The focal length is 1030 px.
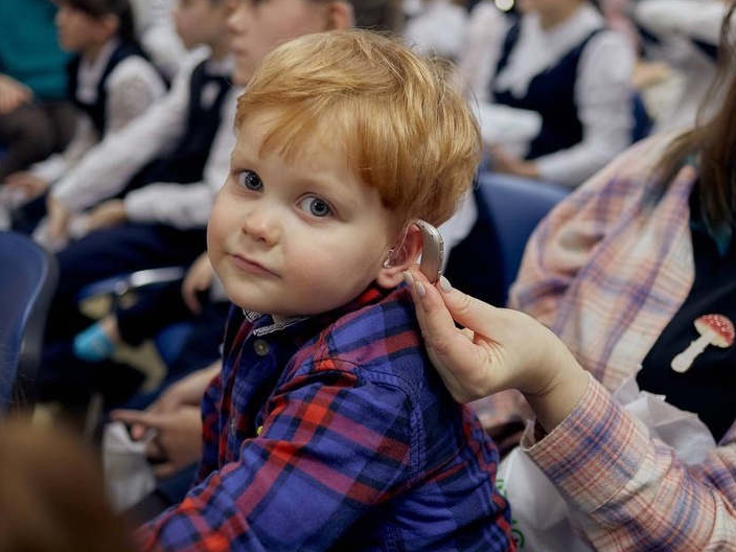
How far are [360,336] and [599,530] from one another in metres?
0.37

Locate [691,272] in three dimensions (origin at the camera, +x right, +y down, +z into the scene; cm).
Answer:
(44, 0, 137)

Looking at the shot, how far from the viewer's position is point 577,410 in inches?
41.0

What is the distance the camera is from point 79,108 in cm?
347

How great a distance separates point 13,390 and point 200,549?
62cm

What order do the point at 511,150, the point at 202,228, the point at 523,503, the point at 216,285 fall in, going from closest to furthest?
the point at 523,503 → the point at 216,285 → the point at 202,228 → the point at 511,150

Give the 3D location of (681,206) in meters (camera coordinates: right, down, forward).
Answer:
(0.44, -0.10, 1.42)

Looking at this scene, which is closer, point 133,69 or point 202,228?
point 202,228

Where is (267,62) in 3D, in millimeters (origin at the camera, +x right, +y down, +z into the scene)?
(-98, -208, 1001)

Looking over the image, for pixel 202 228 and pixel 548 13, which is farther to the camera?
pixel 548 13

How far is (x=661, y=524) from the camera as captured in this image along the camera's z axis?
1060 mm

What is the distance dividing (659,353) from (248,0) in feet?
3.44

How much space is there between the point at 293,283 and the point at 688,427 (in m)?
0.57

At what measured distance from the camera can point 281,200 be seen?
935 millimetres

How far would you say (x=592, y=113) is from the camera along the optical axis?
11.0 feet

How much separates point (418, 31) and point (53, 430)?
481 centimetres

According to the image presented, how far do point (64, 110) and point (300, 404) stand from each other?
110 inches

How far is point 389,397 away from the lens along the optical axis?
91 cm

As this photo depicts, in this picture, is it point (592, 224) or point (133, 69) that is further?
point (133, 69)

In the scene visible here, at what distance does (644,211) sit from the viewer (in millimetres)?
1477

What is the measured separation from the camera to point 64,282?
2.66 meters

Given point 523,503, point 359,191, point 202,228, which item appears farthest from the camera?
point 202,228

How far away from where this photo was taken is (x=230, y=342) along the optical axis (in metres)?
1.16
